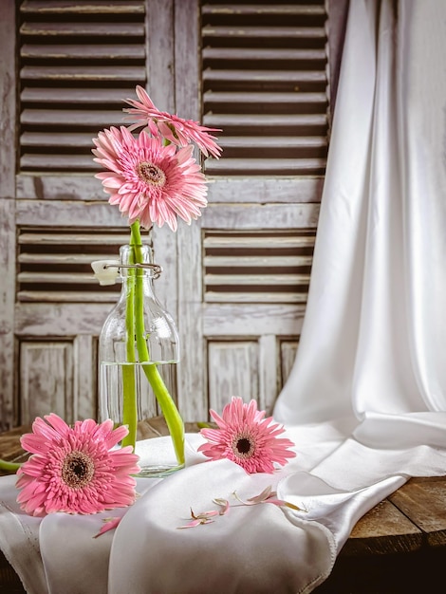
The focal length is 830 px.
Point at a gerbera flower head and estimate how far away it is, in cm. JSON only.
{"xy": [75, 468], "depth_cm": 65.9}
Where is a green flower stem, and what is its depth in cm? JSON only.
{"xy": [145, 356], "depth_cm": 71.0}
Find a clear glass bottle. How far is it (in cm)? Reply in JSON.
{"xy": [140, 364], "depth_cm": 71.3}
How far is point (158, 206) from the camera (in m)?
0.69
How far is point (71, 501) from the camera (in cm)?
65.1
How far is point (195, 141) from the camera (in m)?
0.69
